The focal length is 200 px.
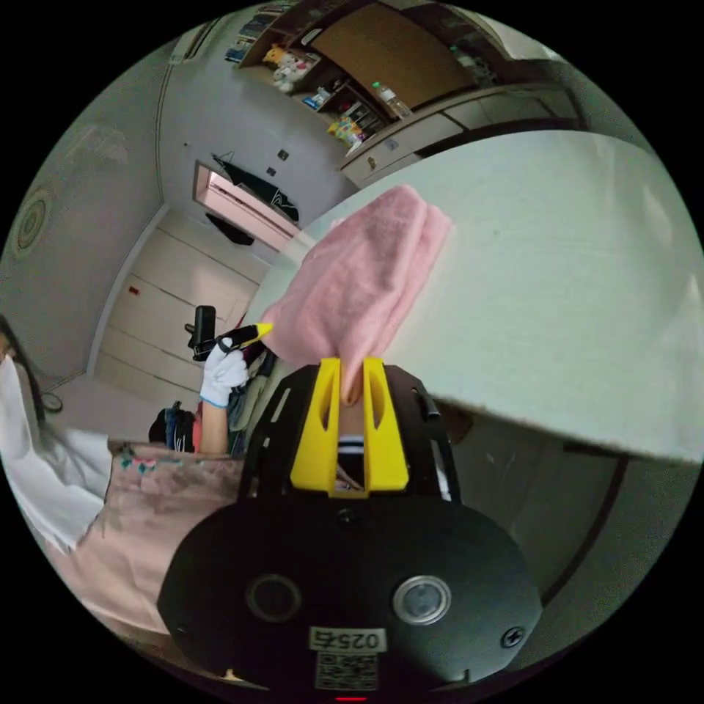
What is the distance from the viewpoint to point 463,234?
17.6cm

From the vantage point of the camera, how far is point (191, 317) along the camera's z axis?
2.718 metres

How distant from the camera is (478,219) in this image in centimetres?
16.7

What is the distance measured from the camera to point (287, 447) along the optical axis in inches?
2.69

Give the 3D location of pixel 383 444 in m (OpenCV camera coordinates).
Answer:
(0.011, 0.030, 0.071)

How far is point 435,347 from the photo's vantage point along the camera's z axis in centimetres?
16.0

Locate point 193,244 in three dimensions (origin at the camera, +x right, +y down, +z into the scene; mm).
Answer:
(-2633, -1917, 2476)

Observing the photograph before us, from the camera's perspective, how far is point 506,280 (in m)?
0.132

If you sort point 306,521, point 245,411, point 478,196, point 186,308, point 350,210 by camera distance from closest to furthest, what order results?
point 306,521 < point 478,196 < point 350,210 < point 245,411 < point 186,308

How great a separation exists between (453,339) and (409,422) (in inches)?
3.98

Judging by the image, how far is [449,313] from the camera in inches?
6.31

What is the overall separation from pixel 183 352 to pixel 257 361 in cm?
291.1

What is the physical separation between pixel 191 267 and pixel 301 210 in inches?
84.27

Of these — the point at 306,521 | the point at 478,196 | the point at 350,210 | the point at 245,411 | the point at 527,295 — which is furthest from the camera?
the point at 245,411

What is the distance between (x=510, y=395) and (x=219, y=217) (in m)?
3.747

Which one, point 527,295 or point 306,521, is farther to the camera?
point 527,295

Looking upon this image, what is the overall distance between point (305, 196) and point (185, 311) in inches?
100.90

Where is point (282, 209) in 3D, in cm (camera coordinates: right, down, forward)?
(-82.5, -175.6, 193.7)

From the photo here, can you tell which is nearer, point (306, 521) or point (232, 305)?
point (306, 521)

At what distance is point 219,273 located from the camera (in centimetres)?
287.6

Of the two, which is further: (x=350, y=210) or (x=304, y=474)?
(x=350, y=210)

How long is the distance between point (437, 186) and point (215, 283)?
3738 millimetres

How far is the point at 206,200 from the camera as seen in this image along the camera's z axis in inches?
78.67
